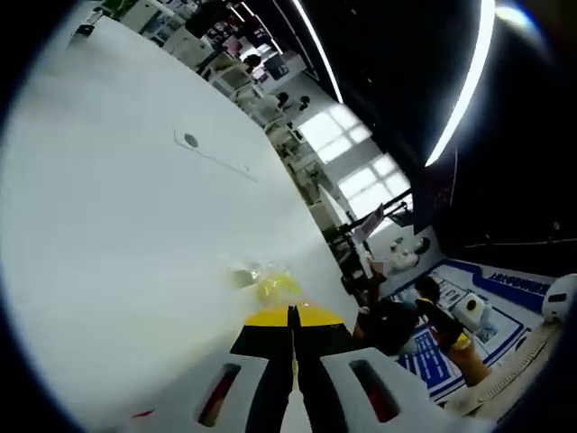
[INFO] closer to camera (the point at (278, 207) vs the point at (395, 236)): the point at (278, 207)
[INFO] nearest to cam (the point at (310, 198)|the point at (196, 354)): the point at (196, 354)
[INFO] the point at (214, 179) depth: 0.36 m
